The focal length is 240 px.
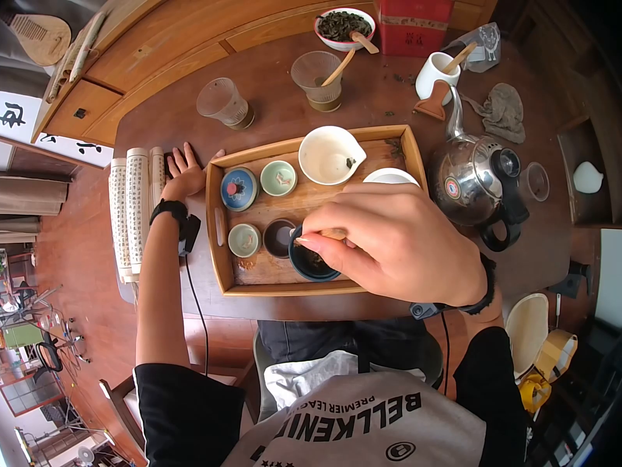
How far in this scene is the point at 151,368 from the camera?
191 millimetres

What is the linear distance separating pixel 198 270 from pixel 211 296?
0.06m

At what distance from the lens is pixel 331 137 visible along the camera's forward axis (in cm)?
31.3

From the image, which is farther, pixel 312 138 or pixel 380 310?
pixel 380 310

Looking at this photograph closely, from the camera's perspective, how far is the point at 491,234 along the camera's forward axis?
305 millimetres

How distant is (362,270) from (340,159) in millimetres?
263

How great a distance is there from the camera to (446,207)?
32.5cm

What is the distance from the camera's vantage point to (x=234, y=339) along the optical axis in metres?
1.12

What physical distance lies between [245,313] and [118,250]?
1.045 feet

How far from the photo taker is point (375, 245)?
0.425ft

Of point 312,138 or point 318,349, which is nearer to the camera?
point 312,138

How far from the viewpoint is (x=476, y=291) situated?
0.504ft

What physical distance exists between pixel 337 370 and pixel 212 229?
364 mm

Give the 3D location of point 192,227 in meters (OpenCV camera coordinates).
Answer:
(-0.204, -0.012, 0.378)

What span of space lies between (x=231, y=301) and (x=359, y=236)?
1.250 feet

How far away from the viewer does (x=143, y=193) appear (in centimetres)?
40.4

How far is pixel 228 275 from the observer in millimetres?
411

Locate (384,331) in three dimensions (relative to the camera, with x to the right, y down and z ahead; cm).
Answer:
(15.5, 19.9, 44.7)

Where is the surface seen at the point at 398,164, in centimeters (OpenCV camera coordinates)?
(14.5, -11.4, 36.4)

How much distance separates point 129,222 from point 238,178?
253 millimetres

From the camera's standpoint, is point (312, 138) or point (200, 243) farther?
point (200, 243)
